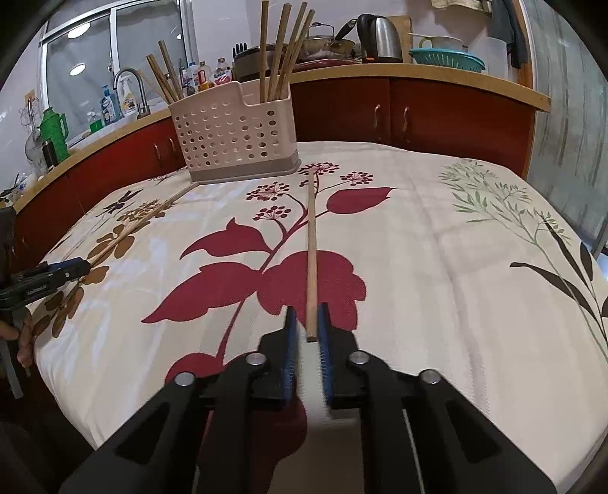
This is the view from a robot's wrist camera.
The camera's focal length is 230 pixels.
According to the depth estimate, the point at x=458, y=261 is 148 mm from the camera.
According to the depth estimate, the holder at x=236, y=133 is 275 mm from the camera.
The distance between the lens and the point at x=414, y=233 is 179 mm.
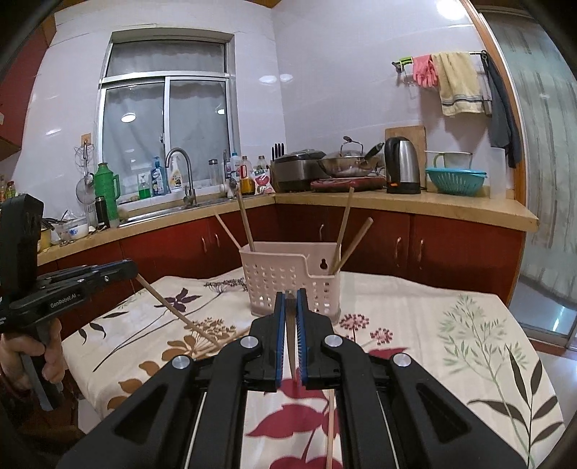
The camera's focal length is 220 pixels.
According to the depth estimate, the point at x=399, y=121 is 1003 mm from the camera.
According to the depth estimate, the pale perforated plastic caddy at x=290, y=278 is 385 mm from the camera.
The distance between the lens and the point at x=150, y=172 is 1193 mm.
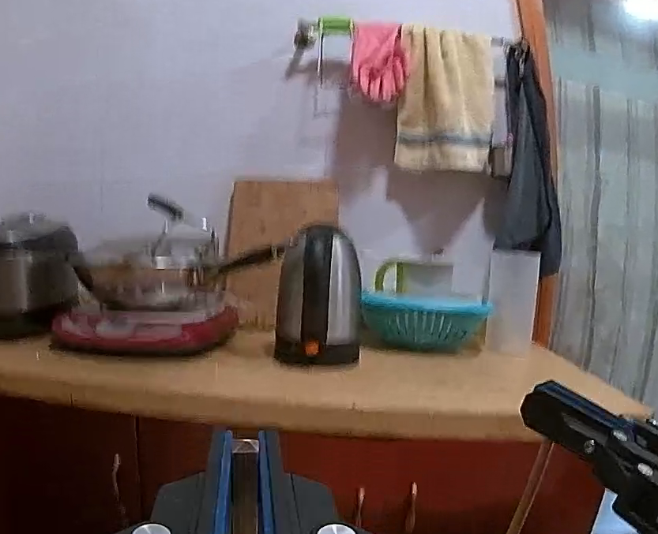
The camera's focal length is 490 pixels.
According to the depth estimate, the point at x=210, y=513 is 77 mm from the camera.
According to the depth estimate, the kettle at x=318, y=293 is 755 mm from the camera.
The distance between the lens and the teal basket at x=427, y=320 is 891 mm.
